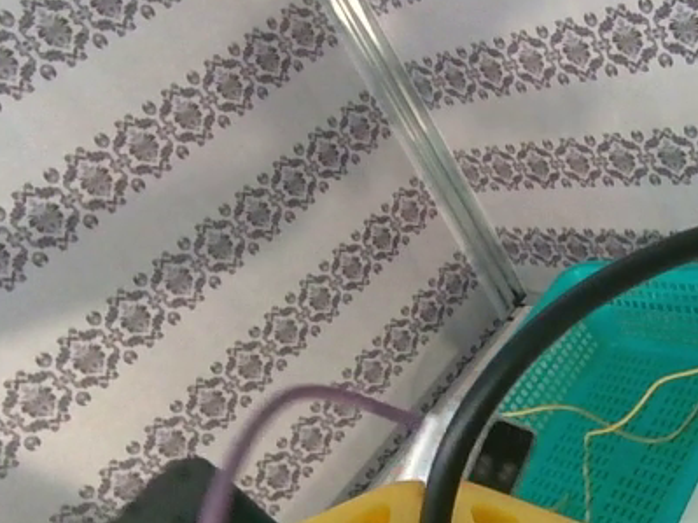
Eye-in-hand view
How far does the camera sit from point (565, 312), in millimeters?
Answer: 75 mm.
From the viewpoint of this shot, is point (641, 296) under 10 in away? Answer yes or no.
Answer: No.
